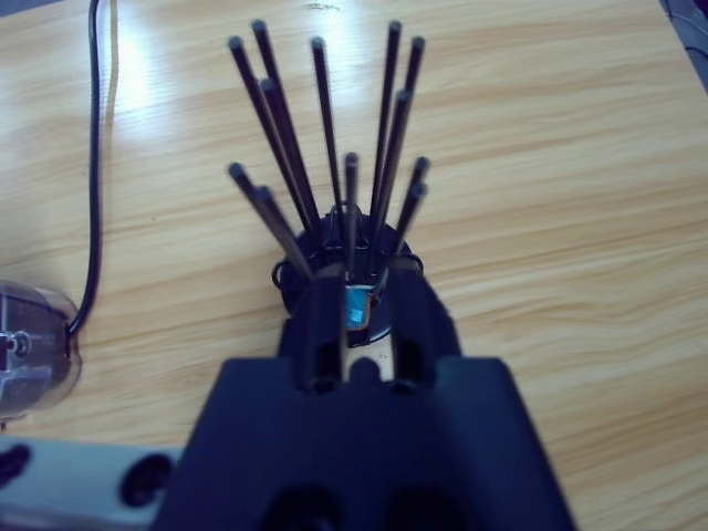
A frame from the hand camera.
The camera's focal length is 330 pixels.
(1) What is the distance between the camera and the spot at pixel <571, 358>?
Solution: Looks like 26.6cm.
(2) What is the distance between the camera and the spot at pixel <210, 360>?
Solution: Looks like 25.7cm.
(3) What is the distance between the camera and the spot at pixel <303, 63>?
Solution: Looks like 31.3cm.
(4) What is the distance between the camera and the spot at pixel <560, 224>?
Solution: Looks like 28.9cm.
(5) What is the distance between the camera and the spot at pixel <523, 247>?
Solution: Looks like 28.4cm.
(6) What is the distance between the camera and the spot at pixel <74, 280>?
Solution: Looks like 26.6cm.
